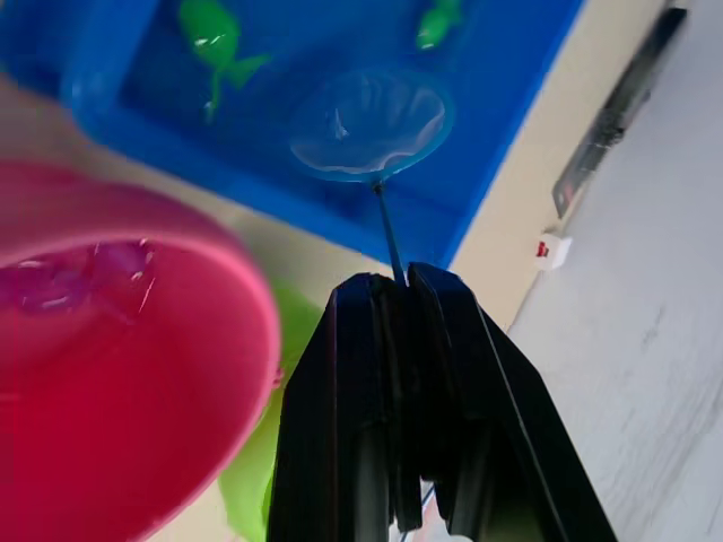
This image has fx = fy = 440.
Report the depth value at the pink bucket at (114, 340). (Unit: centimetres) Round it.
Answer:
18 cm
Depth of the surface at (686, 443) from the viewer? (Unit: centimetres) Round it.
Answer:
53 cm
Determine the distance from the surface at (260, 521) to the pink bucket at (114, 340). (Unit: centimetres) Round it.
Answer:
9 cm
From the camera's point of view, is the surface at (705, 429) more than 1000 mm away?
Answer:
No
